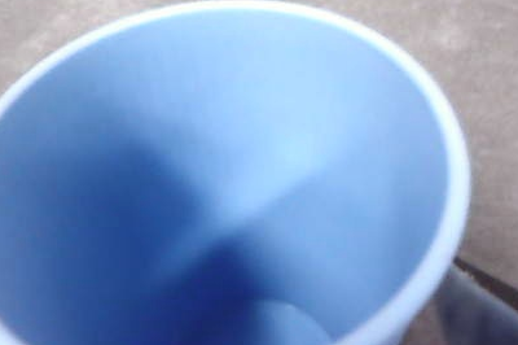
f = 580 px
alignment move for the cup at (206, 212)?
0.3 inches to the left and 0.1 inches up.
Ignoring left-right and up-down, how far ahead of the fingers along the approach axis is the cup at (206, 212)?
About 0.9 inches.
